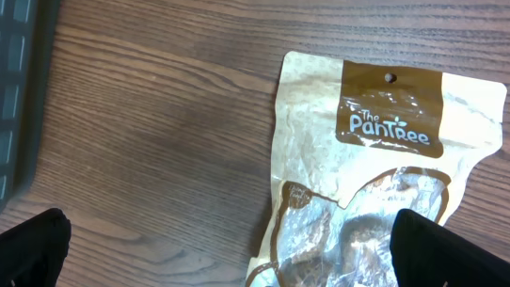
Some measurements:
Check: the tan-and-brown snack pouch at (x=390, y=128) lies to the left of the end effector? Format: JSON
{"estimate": false}

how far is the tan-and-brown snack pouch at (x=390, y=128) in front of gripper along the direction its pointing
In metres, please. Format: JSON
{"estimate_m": 0.114}

